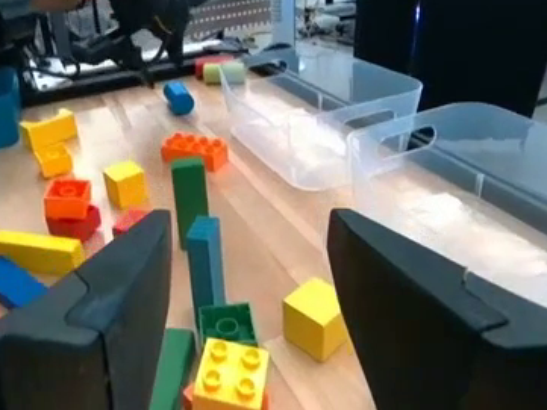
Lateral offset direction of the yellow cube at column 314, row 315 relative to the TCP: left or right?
Right.
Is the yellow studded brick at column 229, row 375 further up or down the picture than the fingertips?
Down.
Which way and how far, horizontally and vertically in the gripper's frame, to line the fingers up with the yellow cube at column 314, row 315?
Right by 53 mm and down by 129 mm.
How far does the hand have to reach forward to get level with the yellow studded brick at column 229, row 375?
89 mm.
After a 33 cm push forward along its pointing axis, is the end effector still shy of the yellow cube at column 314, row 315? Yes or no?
No.
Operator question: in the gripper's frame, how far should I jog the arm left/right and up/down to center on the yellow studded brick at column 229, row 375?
Right by 2 mm and down by 126 mm.
